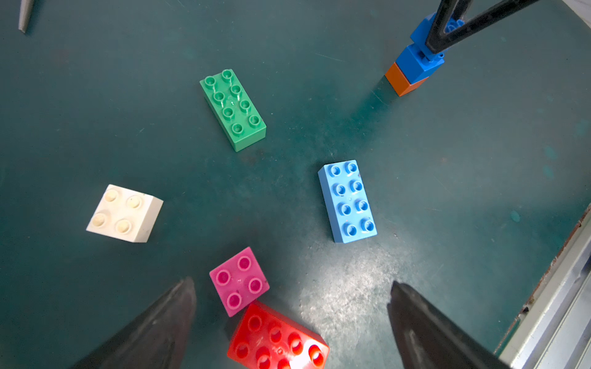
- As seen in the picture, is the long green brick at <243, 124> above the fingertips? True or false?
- True.
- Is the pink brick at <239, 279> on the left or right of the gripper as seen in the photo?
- Confirmed: left.
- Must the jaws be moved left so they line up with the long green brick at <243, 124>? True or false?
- True.
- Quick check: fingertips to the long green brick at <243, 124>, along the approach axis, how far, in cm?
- The long green brick at <243, 124>: 11.4 cm.
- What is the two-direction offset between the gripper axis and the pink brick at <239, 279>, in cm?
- It's 3.8 cm left and 3.4 cm down.
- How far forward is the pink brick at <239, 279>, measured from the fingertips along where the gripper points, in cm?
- Still 3.6 cm.
